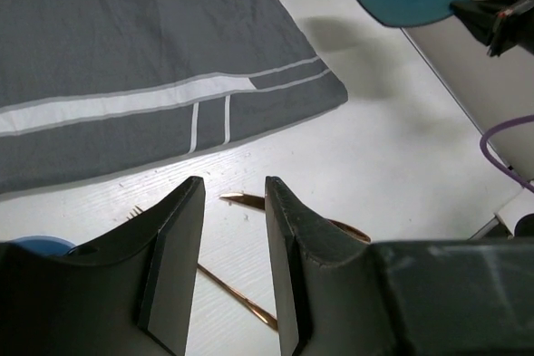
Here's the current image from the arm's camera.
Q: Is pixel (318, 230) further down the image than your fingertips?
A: yes
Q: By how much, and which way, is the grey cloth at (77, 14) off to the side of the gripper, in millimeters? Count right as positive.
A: -224
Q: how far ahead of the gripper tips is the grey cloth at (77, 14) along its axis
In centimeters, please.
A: 36.0
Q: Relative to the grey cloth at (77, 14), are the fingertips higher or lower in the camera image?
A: lower
